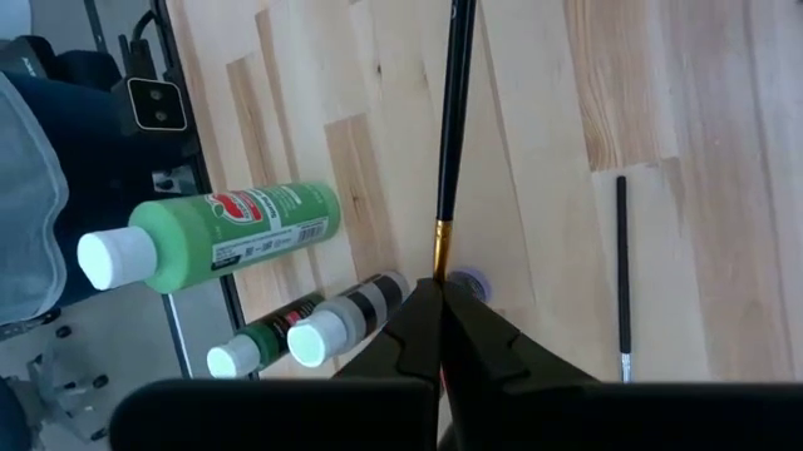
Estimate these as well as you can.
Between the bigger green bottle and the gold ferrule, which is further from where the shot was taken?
The bigger green bottle.

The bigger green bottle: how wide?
4.5 cm.

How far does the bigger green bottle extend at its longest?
16.2 cm.

